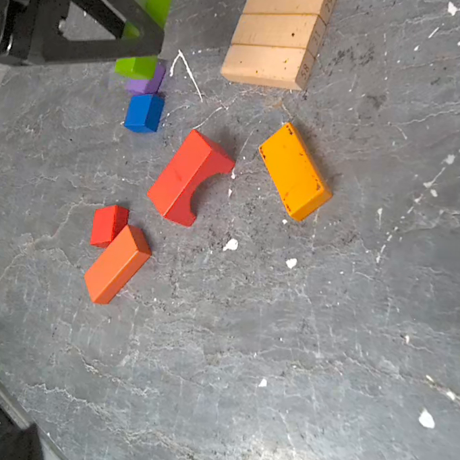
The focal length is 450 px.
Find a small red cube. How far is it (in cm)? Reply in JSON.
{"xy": [106, 223], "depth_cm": 38.8}
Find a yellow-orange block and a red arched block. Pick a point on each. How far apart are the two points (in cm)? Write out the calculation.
Yellow-orange block: pixel (295, 173), depth ≈ 29.6 cm
Red arched block: pixel (191, 176), depth ≈ 32.9 cm
Offset in the image plane ≈ 7.3 cm
Depth offset = 32.9 − 29.6 = 3.3 cm
Distance = √(offset in the image plane² + depth offset²) = √(7.3² + 3.3²) = 8.0 cm
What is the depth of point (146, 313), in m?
0.354
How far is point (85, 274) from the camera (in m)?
0.385
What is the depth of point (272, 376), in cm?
28.0
